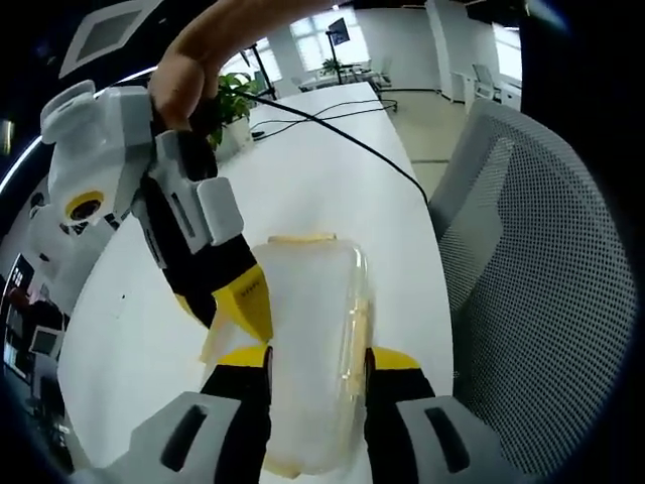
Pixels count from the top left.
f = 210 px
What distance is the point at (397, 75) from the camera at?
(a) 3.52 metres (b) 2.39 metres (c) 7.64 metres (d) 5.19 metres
a
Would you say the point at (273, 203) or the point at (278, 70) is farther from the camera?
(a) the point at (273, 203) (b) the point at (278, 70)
b
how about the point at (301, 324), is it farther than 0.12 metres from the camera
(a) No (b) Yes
b
